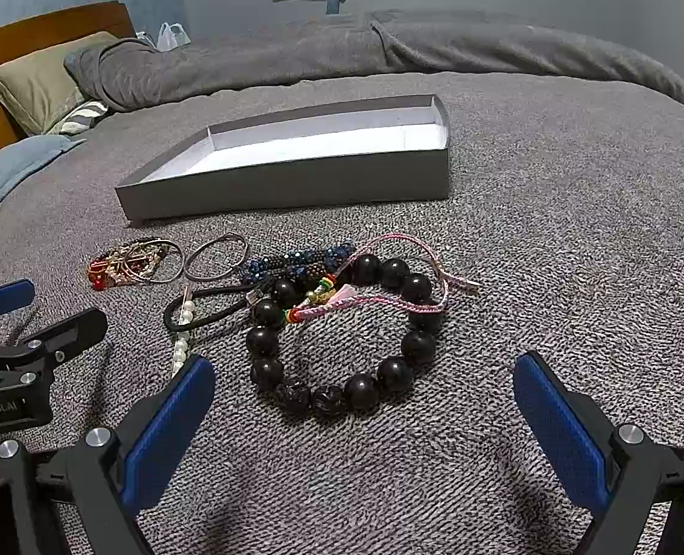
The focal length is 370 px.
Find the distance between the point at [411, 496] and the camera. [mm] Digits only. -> 116
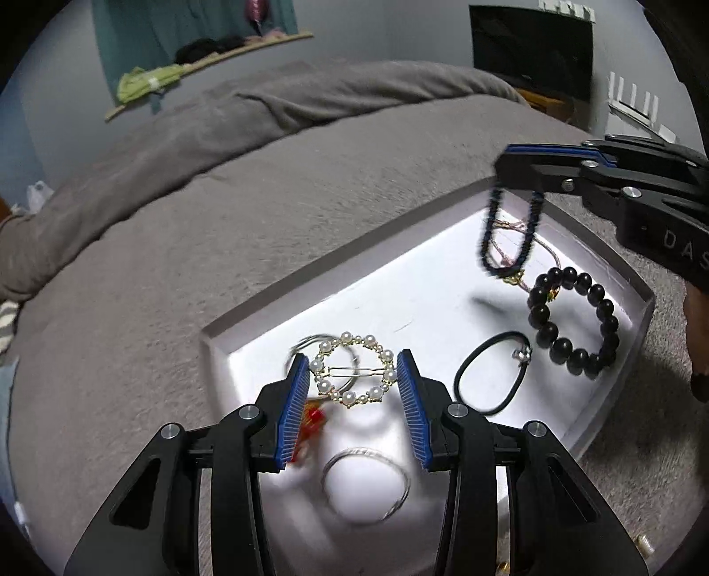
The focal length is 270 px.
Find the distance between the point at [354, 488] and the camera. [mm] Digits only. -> 122
